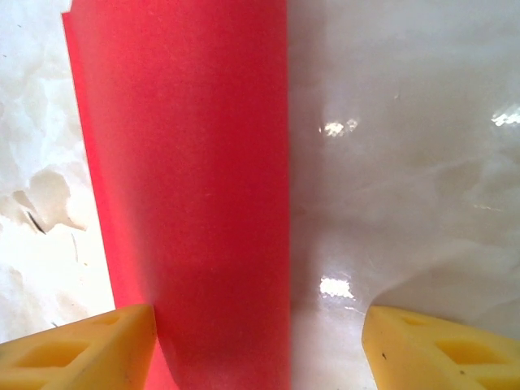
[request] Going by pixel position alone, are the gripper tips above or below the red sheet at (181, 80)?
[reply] In the image, the gripper tips are below the red sheet at (181, 80).
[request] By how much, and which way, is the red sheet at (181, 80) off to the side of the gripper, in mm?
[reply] Something like 17 mm left.
